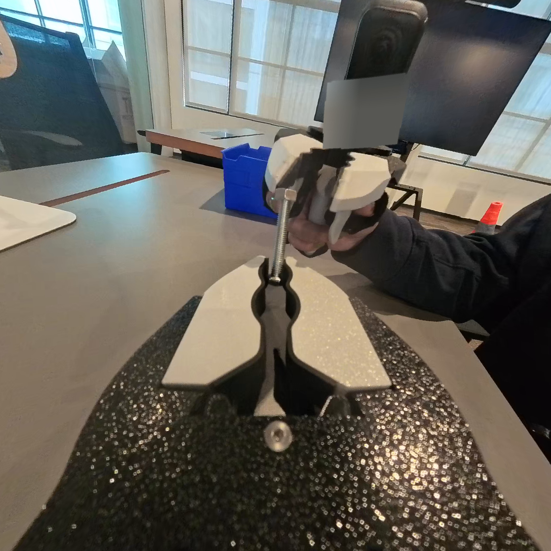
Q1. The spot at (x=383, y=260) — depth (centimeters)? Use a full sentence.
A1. Along the camera's viewing axis, the spot at (x=383, y=260) is 27.1 cm out.

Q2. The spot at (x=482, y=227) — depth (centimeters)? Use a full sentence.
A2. Along the camera's viewing axis, the spot at (x=482, y=227) is 133.0 cm out.

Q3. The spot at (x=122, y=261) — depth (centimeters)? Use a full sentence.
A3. Along the camera's viewing axis, the spot at (x=122, y=261) is 27.1 cm out.

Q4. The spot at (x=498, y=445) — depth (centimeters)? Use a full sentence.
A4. Along the camera's viewing axis, the spot at (x=498, y=445) is 17.0 cm out.

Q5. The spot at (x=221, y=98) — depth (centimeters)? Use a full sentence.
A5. Along the camera's viewing axis, the spot at (x=221, y=98) is 352.6 cm out.

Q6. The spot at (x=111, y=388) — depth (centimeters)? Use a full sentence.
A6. Along the camera's viewing axis, the spot at (x=111, y=388) is 6.2 cm out.

